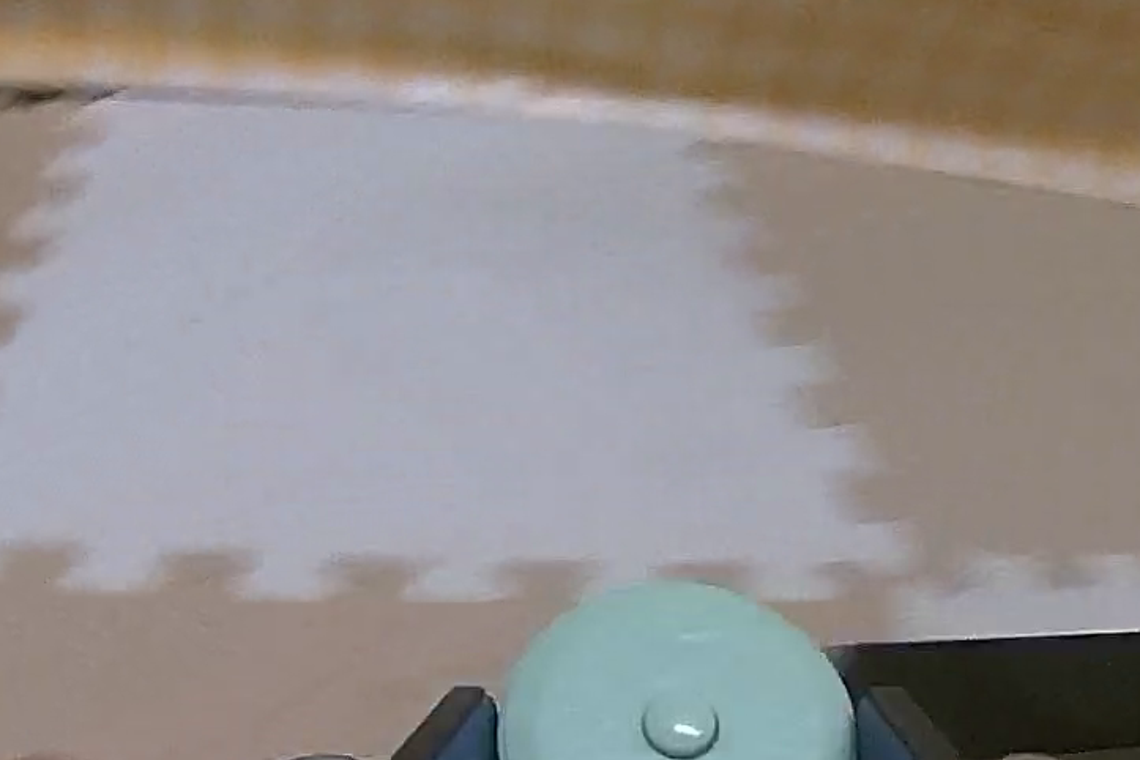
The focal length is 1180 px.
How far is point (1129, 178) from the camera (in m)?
0.63
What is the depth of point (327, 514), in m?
0.32
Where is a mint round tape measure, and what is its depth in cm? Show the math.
Position in the image: (677, 732)
Edge pixels: (499, 750), (852, 750)
Apparent span = 852 - 499 = 353 px
True span ≈ 4.2 cm
Depth = focal length * true span / apparent span = 1180 * 4.2 / 353 = 14.0 cm
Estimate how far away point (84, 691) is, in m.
0.26
